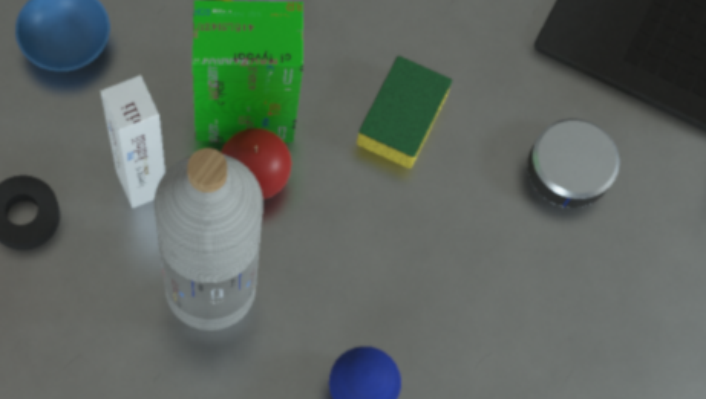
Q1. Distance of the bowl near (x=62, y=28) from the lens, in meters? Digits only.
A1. 1.37

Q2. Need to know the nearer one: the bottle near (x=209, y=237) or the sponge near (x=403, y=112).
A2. bottle

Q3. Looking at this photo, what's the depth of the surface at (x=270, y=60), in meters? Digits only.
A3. 1.19

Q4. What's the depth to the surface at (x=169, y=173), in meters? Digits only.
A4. 1.07

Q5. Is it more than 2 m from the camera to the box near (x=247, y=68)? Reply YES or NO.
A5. NO.

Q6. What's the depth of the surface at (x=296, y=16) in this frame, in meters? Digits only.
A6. 1.21

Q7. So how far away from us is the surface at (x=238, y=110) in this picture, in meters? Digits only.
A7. 1.28

